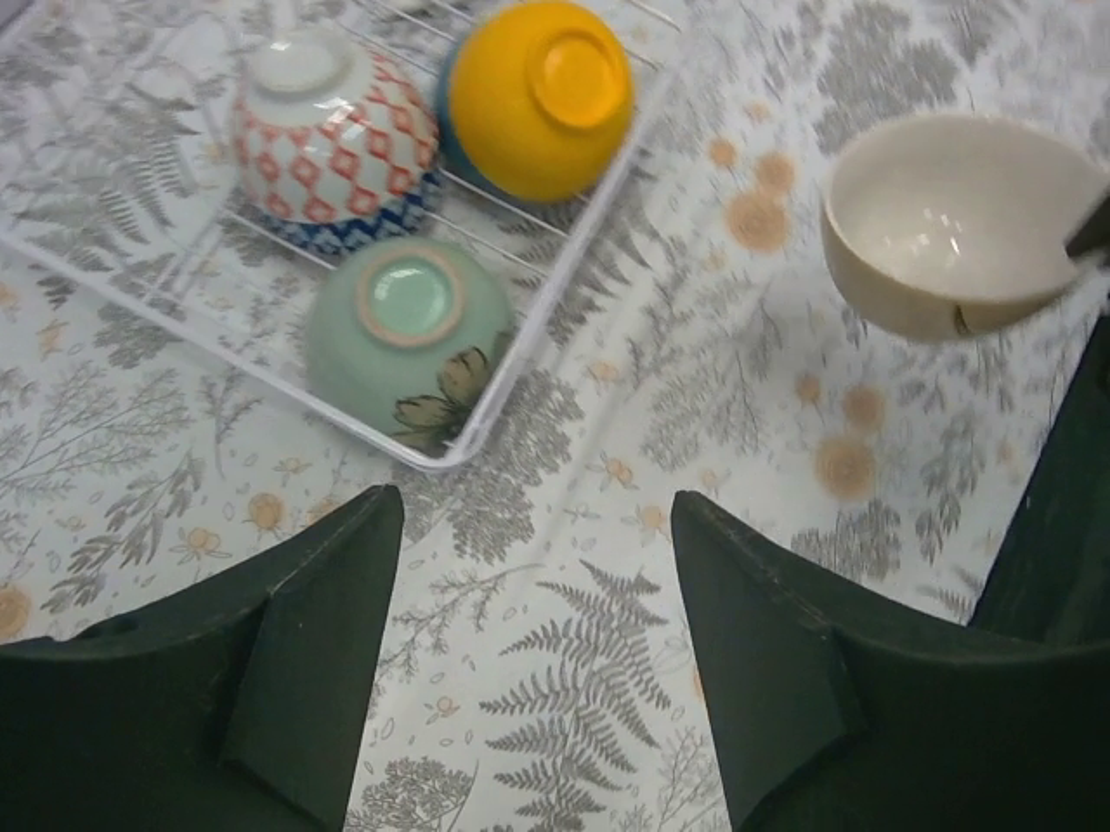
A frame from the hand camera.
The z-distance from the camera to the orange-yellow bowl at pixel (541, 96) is 35.1 centimeters.
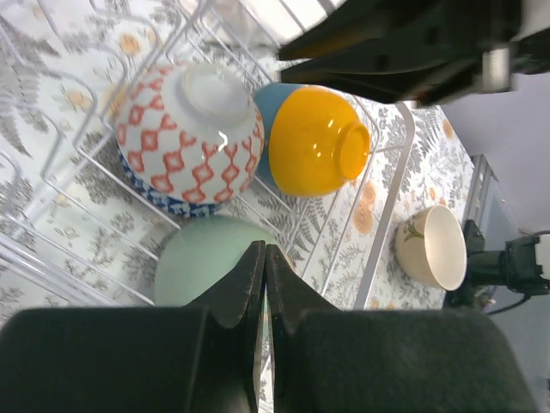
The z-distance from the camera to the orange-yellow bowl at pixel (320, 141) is 29.2 centimeters.
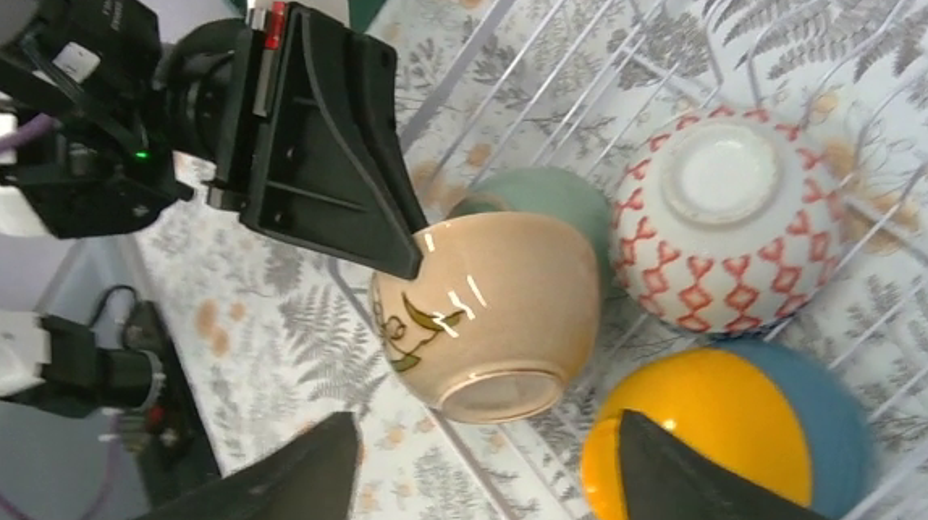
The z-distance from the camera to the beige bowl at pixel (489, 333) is 26.3 centimeters.
